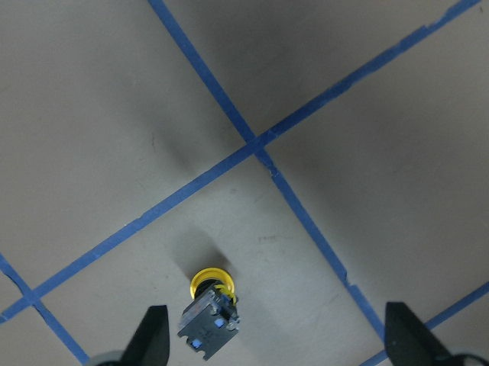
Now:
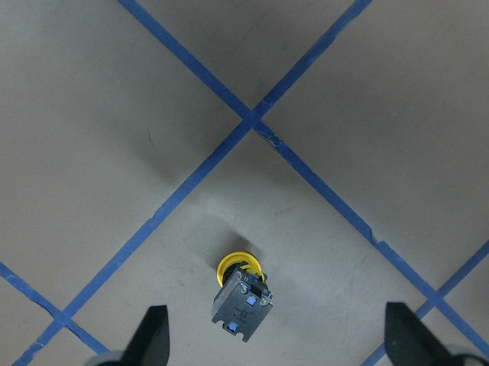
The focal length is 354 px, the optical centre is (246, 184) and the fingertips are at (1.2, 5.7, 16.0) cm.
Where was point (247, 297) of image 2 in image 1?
[215, 318]
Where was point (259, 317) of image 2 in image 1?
[223, 340]
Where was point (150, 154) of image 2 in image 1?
[149, 157]
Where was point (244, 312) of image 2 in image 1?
[209, 332]
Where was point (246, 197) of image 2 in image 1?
[234, 217]
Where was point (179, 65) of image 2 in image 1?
[197, 80]
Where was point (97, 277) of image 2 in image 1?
[73, 265]
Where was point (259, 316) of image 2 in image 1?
[223, 339]
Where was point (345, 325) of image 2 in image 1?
[303, 356]
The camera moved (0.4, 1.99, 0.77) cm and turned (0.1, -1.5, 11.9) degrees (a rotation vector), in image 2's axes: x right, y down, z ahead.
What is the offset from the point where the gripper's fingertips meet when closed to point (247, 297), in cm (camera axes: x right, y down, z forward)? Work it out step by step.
In image 1: (215, 318)
Lens distortion: small
Corrected for the turn = (215, 318) rotated by (-0.1, 1.5, -11.9) degrees = (253, 321)
Shift in y = 321 - 297 = 24 px
Pixels from centre = 321 - 184 = 137 px
Depth = (focal length · move down - pixels from centre · move ahead) / shift = (354 · 1.99 - 137 · 0.77) / 24 = (704.46 - 105.49) / 24 = 598.97 / 24 = 25.0 cm
Right of the camera = (x - centre x) · depth / focal length = (247 - 246) · 25.0 / 354 = 0.1 cm
Down from the camera = (y - centre y) · depth / focal length = (297 - 184) · 25.0 / 354 = 8.0 cm
Offset = (right, down, depth) - fingertips = (0.1, 8.0, 25.0) - (1.2, 5.7, 16.0) = (-1.1, 2.3, 9.0) cm
Would closing now pinch that exact spot? no
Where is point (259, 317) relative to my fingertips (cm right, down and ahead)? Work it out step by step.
In image 1: (223, 340)
Lens distortion: small
Corrected for the turn = (223, 340) rotated by (-0.1, 1.5, -11.9) degrees = (265, 341)
Shift in y = 341 - 317 = 24 px
Pixels from centre = 341 - 184 = 157 px
Depth = (focal length · move down - pixels from centre · move ahead) / shift = (354 · 1.99 - 157 · 0.77) / 24 = (704.46 - 120.89) / 24 = 583.57 / 24 = 24.3 cm
Right of the camera = (x - centre x) · depth / focal length = (259 - 246) · 24.3 / 354 = 0.9 cm
Down from the camera = (y - centre y) · depth / focal length = (317 - 184) · 24.3 / 354 = 9.1 cm
Offset = (right, down, depth) - fingertips = (0.9, 9.1, 24.3) - (1.2, 5.7, 16.0) = (-0.3, 3.4, 8.3) cm
Would closing now pinch that exact spot? no
